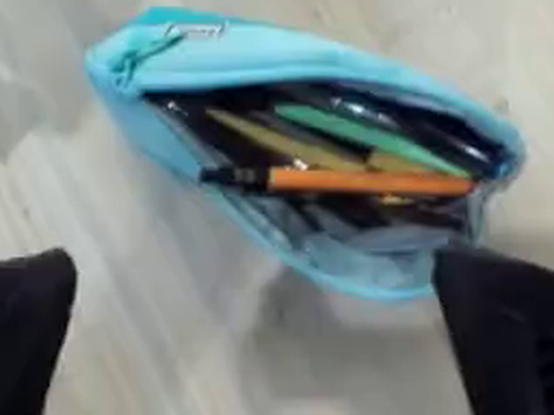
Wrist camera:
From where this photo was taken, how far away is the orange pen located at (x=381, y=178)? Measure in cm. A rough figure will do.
~39 cm

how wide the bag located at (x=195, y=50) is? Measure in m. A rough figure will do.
~0.10 m

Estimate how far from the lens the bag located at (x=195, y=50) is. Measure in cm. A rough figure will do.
~38 cm

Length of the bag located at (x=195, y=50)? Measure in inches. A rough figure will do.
~8 in

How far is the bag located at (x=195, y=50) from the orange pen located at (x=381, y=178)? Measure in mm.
~110 mm

